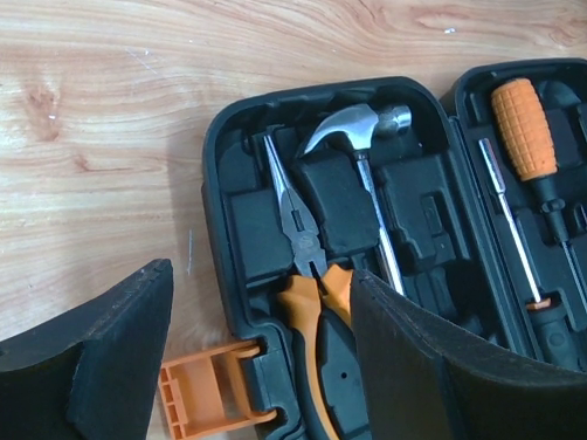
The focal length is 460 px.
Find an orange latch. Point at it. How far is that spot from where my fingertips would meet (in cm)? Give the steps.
Where the fingertips would meet: pixel (259, 276), depth ≈ 14.9 cm
Orange latch: pixel (197, 384), depth ≈ 20.9 cm
Ahead = object depth − fingertip depth = 20.9 − 14.9 = 6.0 cm
Right of the fingertips ≈ -2.9 cm
Down from the fingertips ≈ 5.7 cm
Straight-line distance = √(ahead² + right² + down²) = √(6.0² + (-2.9)² + 5.7²) = 8.8 cm
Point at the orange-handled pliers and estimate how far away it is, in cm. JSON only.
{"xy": [316, 286], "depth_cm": 21.7}
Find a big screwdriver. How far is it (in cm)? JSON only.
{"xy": [518, 110], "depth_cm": 27.9}
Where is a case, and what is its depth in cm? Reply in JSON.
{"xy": [461, 268], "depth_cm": 25.2}
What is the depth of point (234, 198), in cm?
21.1
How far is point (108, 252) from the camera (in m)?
0.21
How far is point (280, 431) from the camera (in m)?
0.20
